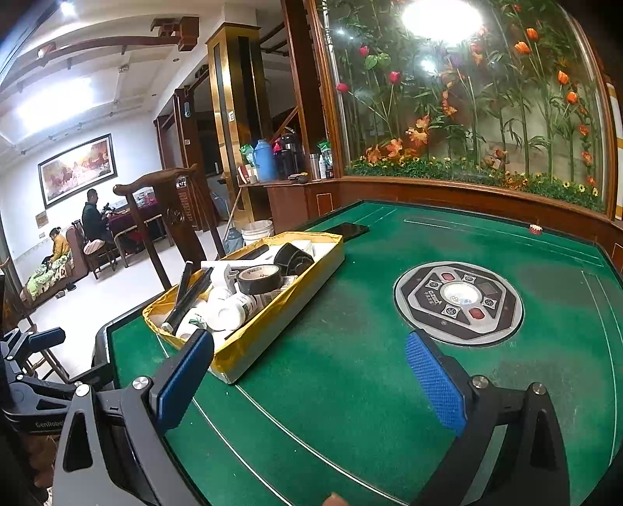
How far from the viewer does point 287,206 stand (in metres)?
1.748

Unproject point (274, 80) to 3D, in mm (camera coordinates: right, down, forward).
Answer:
(-648, -3247, 3353)

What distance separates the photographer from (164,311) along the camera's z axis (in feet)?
1.001

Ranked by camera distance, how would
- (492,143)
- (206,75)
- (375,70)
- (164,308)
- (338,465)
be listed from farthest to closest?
(206,75), (375,70), (492,143), (164,308), (338,465)

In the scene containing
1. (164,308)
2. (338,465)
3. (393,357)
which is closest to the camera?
(338,465)

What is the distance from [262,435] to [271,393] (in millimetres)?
45

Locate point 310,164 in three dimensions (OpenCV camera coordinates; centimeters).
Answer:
(0.3, -69.6, 161.5)

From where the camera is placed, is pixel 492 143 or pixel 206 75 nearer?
pixel 492 143

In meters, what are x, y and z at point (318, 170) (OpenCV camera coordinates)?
(0.058, -0.649, 1.613)

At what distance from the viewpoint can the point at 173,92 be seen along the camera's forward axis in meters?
2.740

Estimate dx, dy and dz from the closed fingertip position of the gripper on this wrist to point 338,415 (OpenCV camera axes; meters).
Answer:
(0.022, 0.088, 0.035)

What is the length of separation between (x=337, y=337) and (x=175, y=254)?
10.859 feet

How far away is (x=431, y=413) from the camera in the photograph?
0.147 m

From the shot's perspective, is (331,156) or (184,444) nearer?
(184,444)

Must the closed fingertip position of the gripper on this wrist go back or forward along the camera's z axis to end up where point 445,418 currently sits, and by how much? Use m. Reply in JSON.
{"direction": "back", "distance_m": 0.071}

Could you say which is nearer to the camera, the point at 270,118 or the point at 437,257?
the point at 437,257

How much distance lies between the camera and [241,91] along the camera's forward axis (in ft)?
5.966

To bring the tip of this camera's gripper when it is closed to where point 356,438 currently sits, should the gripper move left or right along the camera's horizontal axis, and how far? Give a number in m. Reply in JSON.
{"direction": "right", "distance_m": 0.034}

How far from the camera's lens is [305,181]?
5.165 feet

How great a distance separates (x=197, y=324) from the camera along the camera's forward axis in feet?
0.823

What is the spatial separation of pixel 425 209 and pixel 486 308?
1.502 feet

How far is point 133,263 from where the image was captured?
287.0 centimetres

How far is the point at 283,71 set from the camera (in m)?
3.249

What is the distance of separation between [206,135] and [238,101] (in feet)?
6.778

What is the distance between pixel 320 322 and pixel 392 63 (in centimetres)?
148.3

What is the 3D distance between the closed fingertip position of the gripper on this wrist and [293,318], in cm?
15.8

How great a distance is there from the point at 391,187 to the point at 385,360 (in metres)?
1.295
